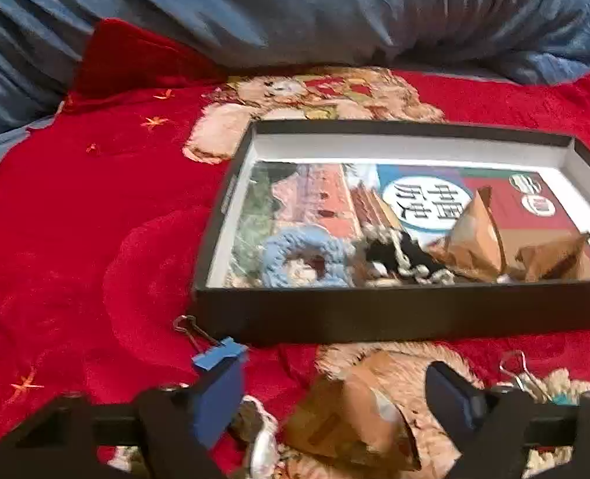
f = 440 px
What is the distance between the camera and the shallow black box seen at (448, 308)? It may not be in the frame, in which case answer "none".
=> Approximately 8.2 inches.
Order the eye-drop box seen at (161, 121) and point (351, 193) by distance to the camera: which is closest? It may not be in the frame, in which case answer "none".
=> none
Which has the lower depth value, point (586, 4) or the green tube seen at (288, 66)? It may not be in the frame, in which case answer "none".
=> none
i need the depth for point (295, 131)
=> Approximately 15.1 inches.
